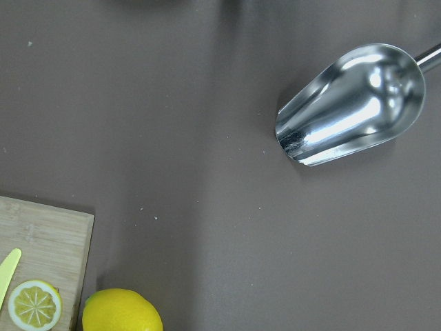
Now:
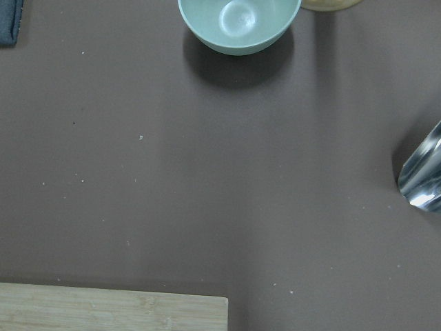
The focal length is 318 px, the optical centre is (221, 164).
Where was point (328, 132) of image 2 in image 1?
[220, 68]
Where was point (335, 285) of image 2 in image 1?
[198, 218]
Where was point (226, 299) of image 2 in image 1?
[91, 216]
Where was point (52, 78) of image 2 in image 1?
out of view
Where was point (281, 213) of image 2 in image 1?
[159, 142]
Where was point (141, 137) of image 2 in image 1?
[30, 43]
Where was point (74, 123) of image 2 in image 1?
out of view
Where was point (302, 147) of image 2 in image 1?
[191, 80]
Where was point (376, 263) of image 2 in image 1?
[240, 203]
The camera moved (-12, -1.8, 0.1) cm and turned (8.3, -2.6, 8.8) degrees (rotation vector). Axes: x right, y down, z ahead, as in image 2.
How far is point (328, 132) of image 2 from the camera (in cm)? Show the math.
Same point in image 1: (220, 68)
Lens distortion: small
With the camera's turn undone = (220, 68) rotated by (-8.3, 2.6, -8.8) degrees = (223, 116)
Parallax in x = 223 - 328 = -105 px
Pixels from centre = 223 - 221 = 2 px
Depth = (focal length · move right - pixels from centre · move ahead) / parallax = (318 · (-12) - 2 · 0.1) / (-105) = (-3816 - 0.2) / (-105) = -3816.2 / (-105) = 36.3 cm
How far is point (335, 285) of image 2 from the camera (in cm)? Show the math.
Same point in image 1: (198, 218)
Lens distortion: small
With the camera's turn undone = (198, 218) rotated by (-8.3, 2.6, -8.8) degrees = (224, 269)
Parallax in x = 224 - 335 = -111 px
Pixels from centre = 224 - 221 = 3 px
Depth = (focal length · move right - pixels from centre · move ahead) / parallax = (318 · (-12) - 3 · 0.1) / (-111) = (-3816 - 0.3) / (-111) = -3816.3 / (-111) = 34.4 cm
